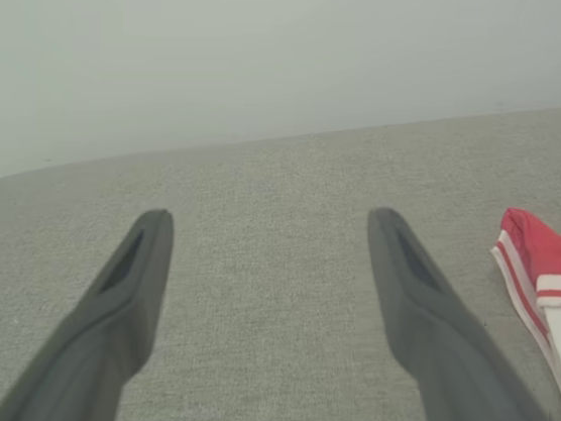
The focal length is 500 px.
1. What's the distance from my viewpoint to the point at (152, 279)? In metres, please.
Approximately 0.093 m.
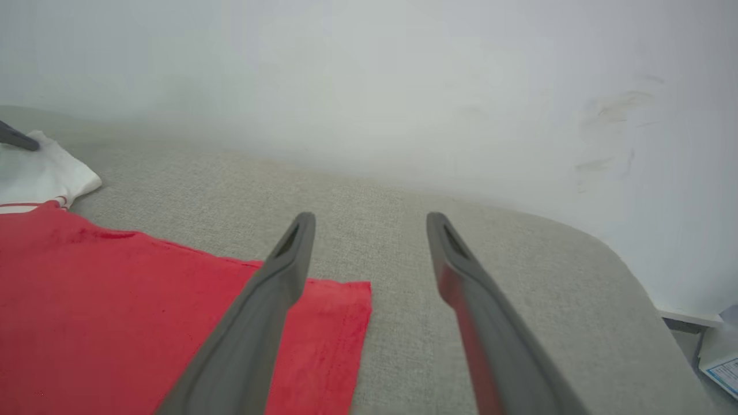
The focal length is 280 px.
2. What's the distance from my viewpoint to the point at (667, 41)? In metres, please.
Approximately 0.333 m.
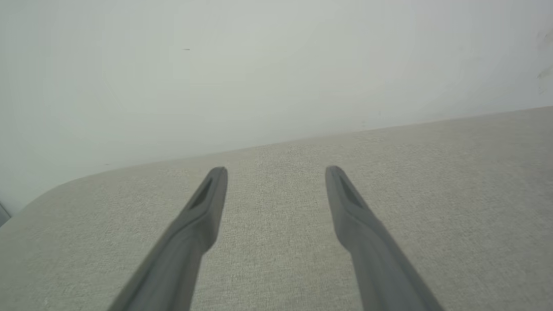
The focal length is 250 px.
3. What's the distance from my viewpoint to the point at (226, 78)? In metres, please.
Approximately 0.541 m.
